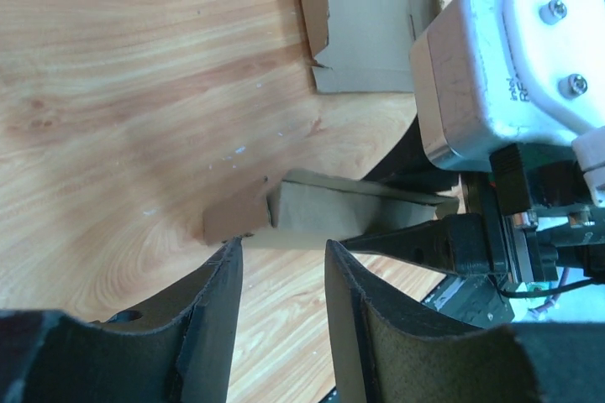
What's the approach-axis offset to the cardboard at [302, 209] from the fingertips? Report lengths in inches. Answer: about 1.4 in
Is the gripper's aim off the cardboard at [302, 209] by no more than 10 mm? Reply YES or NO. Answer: NO
